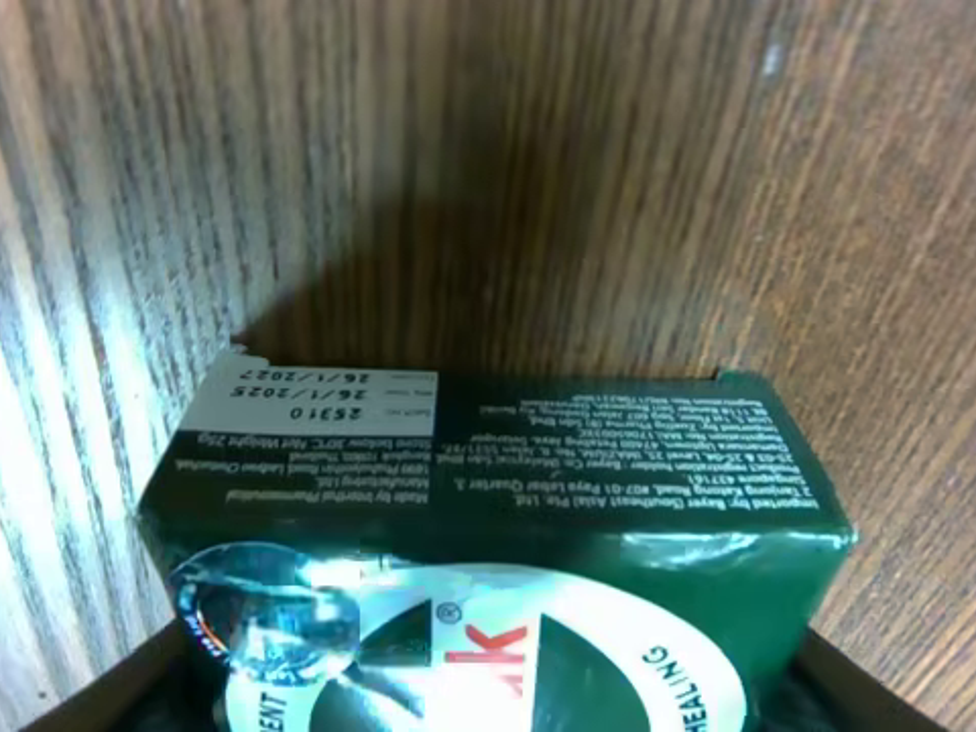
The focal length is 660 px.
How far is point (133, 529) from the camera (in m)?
0.09
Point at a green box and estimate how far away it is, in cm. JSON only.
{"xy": [586, 527], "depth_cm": 5.8}
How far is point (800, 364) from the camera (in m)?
0.08
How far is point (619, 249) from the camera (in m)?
0.07
